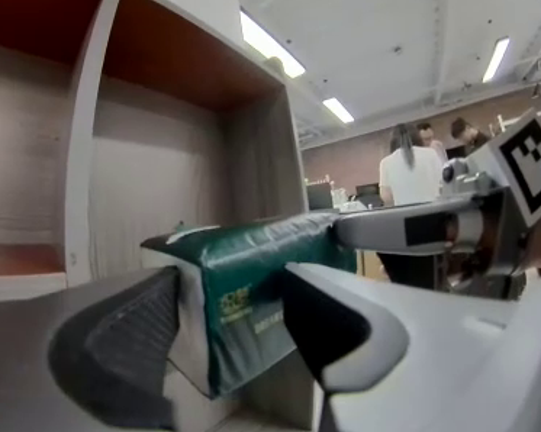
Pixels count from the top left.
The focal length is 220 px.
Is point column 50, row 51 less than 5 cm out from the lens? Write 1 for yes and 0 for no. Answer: 0
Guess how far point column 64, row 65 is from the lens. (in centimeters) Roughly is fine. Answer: 14 cm.
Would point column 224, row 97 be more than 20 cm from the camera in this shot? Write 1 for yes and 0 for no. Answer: 1
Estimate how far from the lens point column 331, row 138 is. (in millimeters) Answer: 4453 mm.
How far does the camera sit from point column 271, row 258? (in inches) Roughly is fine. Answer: 4 in.
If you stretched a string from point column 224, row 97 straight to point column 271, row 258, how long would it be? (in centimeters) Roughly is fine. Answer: 28 cm.
